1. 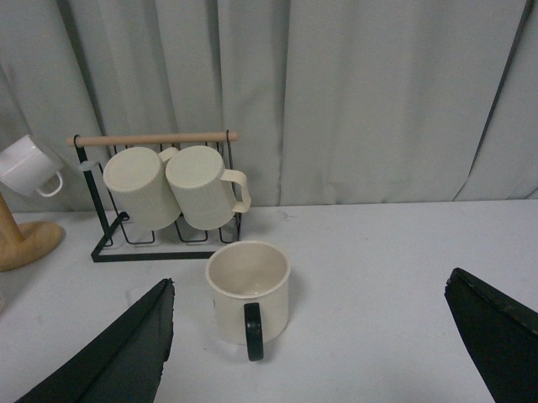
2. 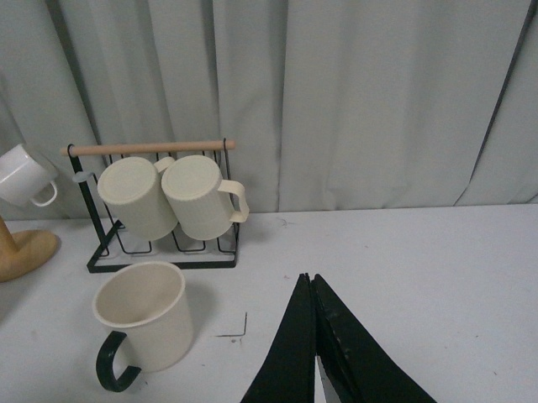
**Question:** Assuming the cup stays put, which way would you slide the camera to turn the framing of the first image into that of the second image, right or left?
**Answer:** Right.

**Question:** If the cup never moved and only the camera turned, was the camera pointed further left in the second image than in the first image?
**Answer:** No.

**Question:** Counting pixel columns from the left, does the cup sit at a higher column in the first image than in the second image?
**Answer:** Yes.

